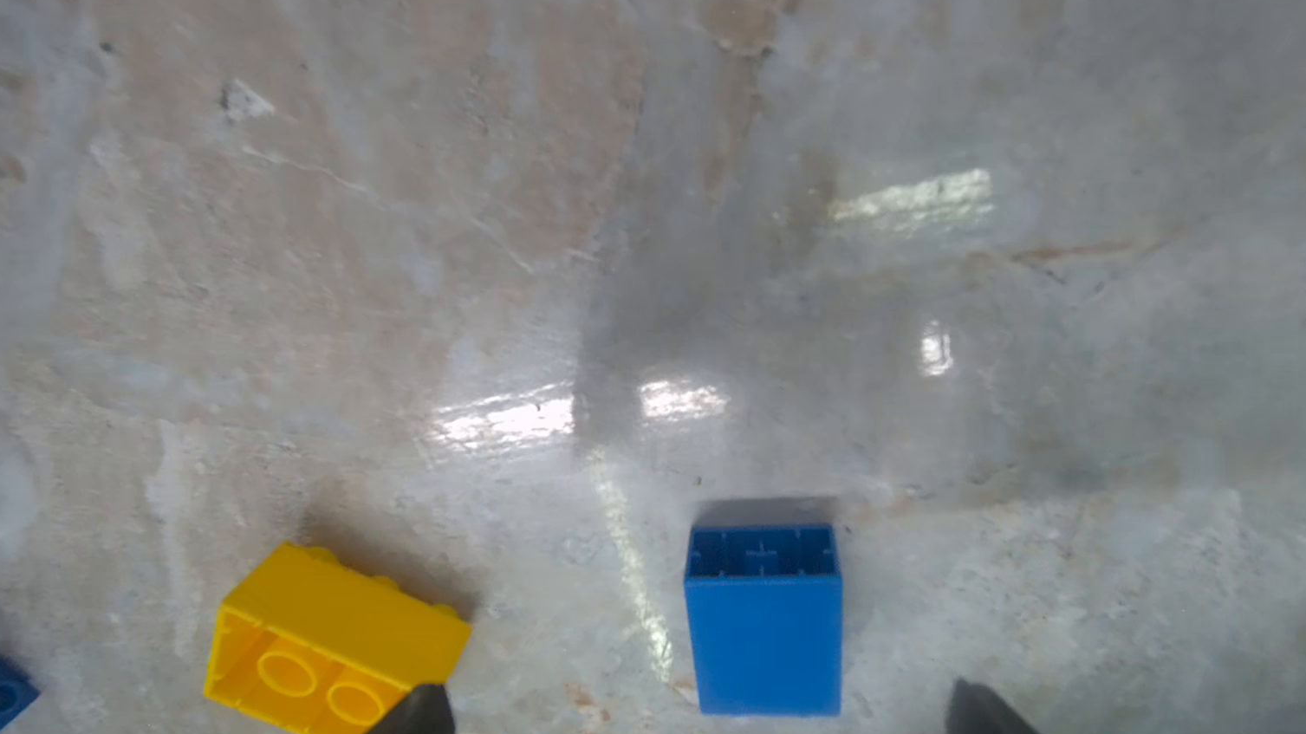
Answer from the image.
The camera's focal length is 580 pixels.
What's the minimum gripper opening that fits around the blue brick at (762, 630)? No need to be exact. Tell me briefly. It's about 31 mm across.
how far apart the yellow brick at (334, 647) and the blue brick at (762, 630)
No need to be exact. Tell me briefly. Roughly 91 mm in a straight line.
